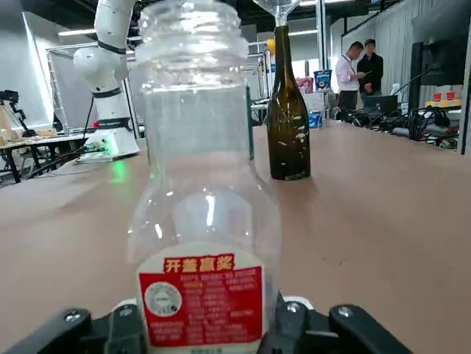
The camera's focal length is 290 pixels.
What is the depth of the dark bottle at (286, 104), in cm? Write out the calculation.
Physical size ~ 29.3 cm
Edge pixels: (283, 26), (290, 180)
Size in pixels = sqrt((290 - 283)**2 + (180 - 26)**2) = 154 px
Distance from the camera = focal length * physical size / size in pixels = 290 * 29.3 / 154 = 55.2 cm
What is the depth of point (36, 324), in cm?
24.8
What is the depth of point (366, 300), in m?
0.235
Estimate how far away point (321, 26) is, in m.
1.779
